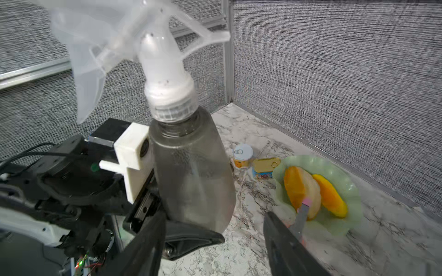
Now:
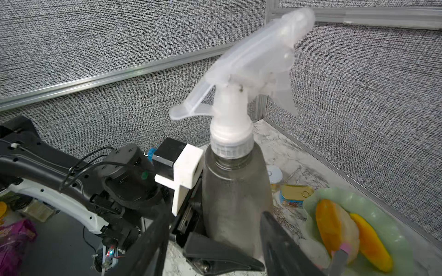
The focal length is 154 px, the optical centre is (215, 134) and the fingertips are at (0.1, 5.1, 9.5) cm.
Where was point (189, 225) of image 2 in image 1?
[148, 212]
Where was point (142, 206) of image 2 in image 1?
[96, 200]
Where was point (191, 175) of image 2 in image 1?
[135, 153]
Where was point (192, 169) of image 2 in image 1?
[136, 146]
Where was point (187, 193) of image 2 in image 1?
[145, 179]
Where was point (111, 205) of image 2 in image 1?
[65, 209]
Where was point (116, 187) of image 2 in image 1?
[61, 185]
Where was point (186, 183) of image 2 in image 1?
[133, 163]
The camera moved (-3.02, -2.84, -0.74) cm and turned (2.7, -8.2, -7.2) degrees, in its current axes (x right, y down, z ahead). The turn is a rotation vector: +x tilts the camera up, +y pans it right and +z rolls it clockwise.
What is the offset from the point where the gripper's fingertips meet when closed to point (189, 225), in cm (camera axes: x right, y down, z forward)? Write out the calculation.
Match in image 1: (148, 212)
Lens distortion: small
Corrected for the turn = (148, 212) rotated by (-2.7, 8.2, 7.2) degrees = (162, 209)
Shift in x = 162 - 189 = -27 px
Pixels from centre = 162 - 215 = -53 px
Depth = (focal length · move right - pixels from centre · move ahead) / shift = (154 · (-3.02) - (-53) · (-0.74)) / (-27) = (-465.08 - 39.22) / (-27) = -504.3 / (-27) = 18.7 cm
Right of the camera ≈ -3.2 cm
Down from the camera ≈ 10.4 cm
From the fingertips = (right, down, depth) - fingertips = (-3.2, 10.4, 18.7) - (0.1, 5.1, 9.5) = (-3.3, 5.3, 9.2) cm
Would the fingertips close on that exact spot? no
